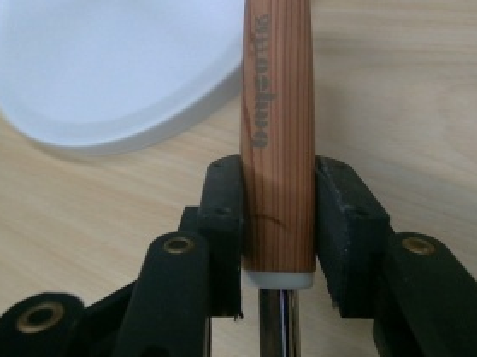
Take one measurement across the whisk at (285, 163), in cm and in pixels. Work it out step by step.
Physical size: about 1.7 cm
Opposite edges: (243, 163), (313, 163)
Size in pixels = 313 - 243 = 70 px
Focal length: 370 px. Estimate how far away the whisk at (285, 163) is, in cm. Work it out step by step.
Distance from the camera = focal length * physical size / size in pixels = 370 * 1.7 / 70 = 9.0 cm
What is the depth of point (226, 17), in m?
0.16
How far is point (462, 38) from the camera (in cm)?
13.1
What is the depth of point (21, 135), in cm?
20.7
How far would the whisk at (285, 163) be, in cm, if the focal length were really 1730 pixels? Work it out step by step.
Distance from the camera = focal length * physical size / size in pixels = 1730 * 1.7 / 70 = 42.0 cm
